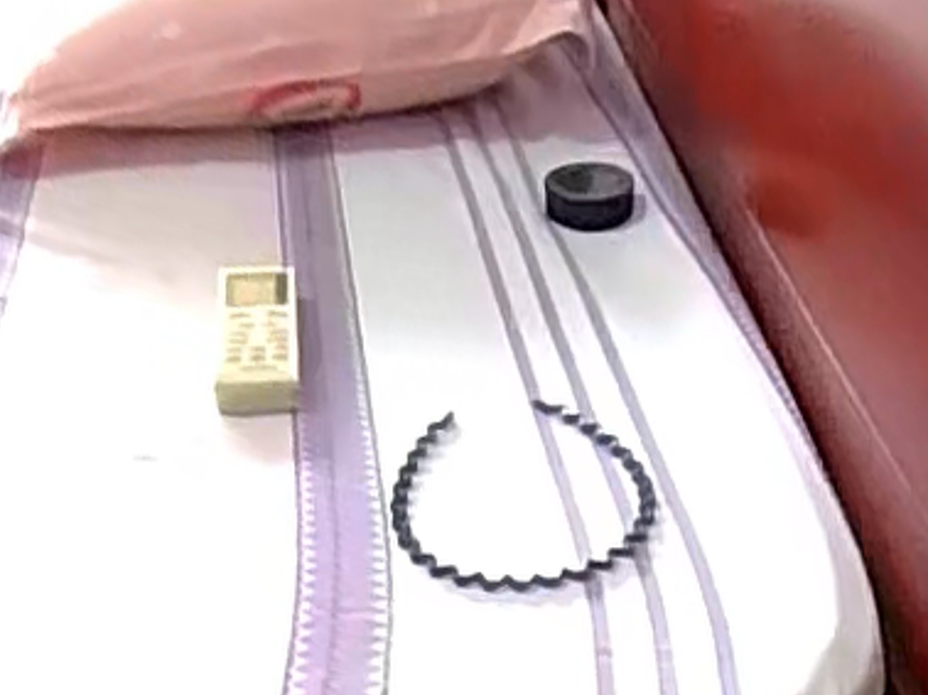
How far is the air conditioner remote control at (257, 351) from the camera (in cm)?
75.5
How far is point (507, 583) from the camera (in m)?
0.651
